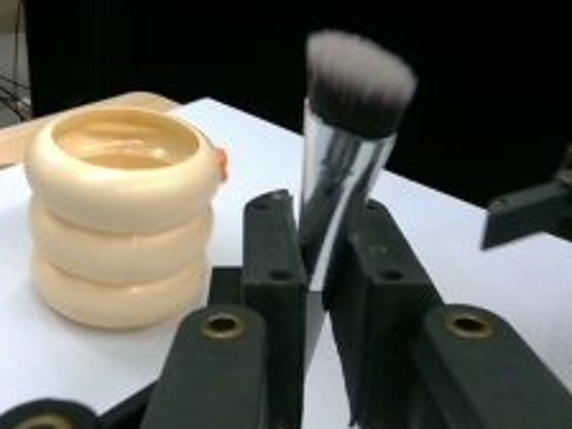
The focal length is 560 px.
depth to the spot at pixel (144,136) - 331 mm
depth at the cream ringed cup located at (121,210) - 259 mm
range to the spot at pixel (254,172) - 504 mm
